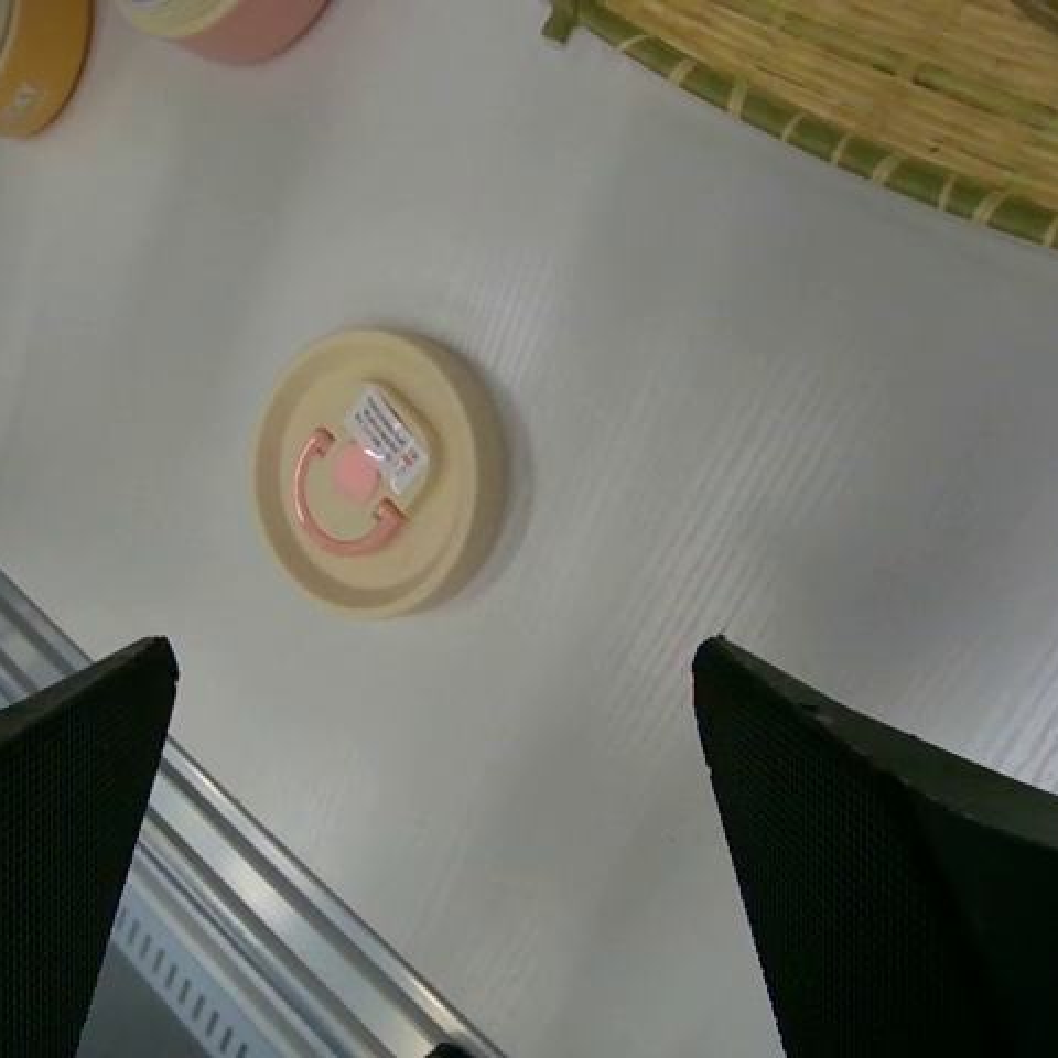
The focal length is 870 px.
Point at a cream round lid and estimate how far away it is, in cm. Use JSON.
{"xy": [378, 461], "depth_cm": 33.3}
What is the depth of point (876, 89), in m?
0.244
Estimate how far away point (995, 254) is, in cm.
23.7
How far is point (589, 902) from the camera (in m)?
0.318
